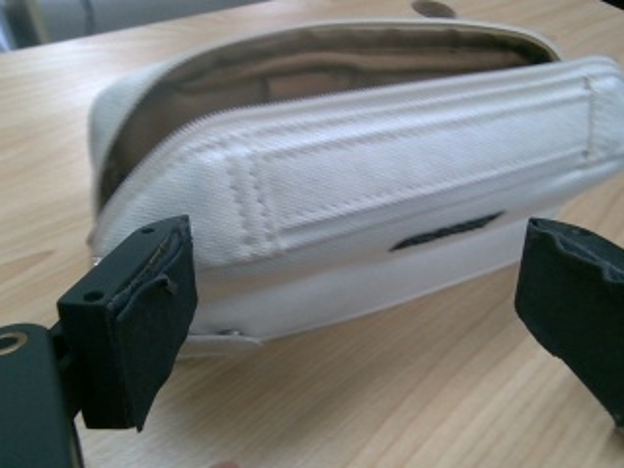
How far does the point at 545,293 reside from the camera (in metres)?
0.084

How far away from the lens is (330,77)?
6.19 inches

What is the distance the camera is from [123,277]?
69mm

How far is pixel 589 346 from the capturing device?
73mm

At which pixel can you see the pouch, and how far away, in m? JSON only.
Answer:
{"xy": [369, 162], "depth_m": 0.118}

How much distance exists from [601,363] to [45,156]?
0.900ft

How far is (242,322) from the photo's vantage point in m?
0.164

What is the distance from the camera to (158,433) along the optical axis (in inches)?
6.23

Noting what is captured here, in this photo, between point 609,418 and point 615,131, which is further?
point 609,418

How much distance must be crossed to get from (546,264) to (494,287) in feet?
0.506

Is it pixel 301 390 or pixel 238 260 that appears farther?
pixel 301 390

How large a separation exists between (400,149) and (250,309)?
78 mm

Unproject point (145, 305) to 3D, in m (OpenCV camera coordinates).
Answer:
(-0.028, 0.012, 0.071)

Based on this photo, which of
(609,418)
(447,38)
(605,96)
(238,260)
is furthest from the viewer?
(609,418)

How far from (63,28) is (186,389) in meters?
1.732

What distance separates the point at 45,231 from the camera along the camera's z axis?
0.210 m

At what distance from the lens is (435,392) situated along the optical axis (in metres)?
0.183

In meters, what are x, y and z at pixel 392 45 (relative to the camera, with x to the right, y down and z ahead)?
(0.030, -0.071, 0.158)
